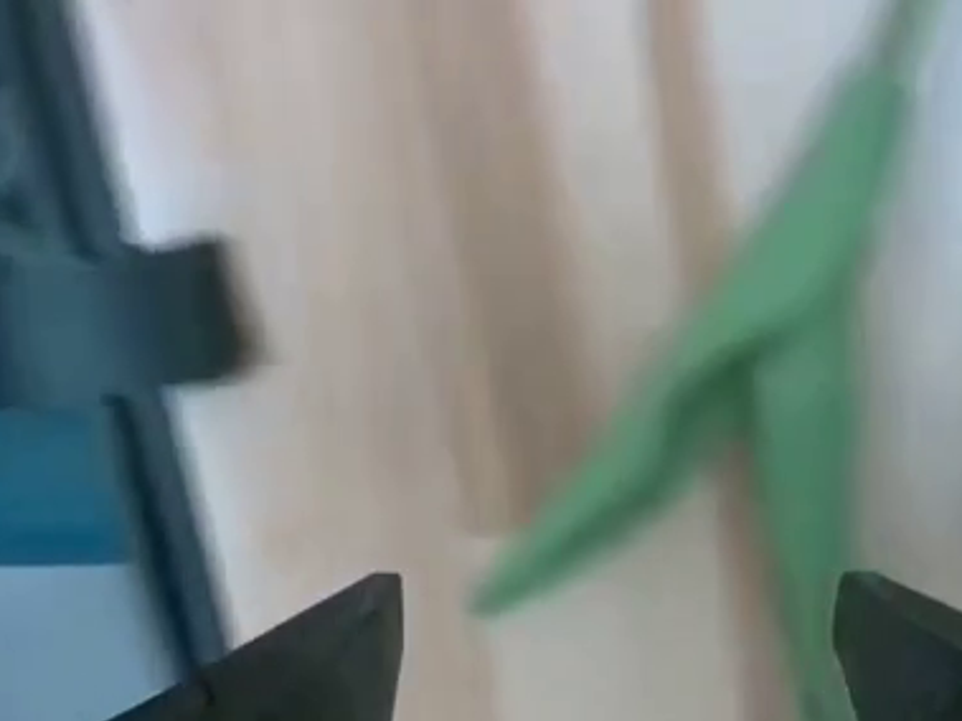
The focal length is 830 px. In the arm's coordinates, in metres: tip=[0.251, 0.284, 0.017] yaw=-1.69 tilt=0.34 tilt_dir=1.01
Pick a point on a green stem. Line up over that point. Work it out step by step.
Green stem: at (770, 435)
Where the gripper would land: (658, 540)
Error right in the image ≈ 0.017 m
Error up in the image ≈ 0.019 m
Image right, in the arm's axes = (cos(yaw), sin(yaw)) = (cos(-1.69), sin(-1.69)) = (-0.119, -0.993)
Image up, in the arm's axes = (-sin(yaw), cos(yaw)) = (0.993, -0.119)
Move = error right * image right + error up * image up = 0.017 * (-0.119, -0.993) + 0.019 * (0.993, -0.119) = (0.017, -0.019) m
Goal = tip + move = (0.251, 0.284) + (0.017, -0.019) = (0.268, 0.265) m
Length of the move = sqrt(0.017^2 + (-0.019)^2) = 0.025 m
Lined up to begin with (within 0.02 m)? 0.025 >= 0.02, so no
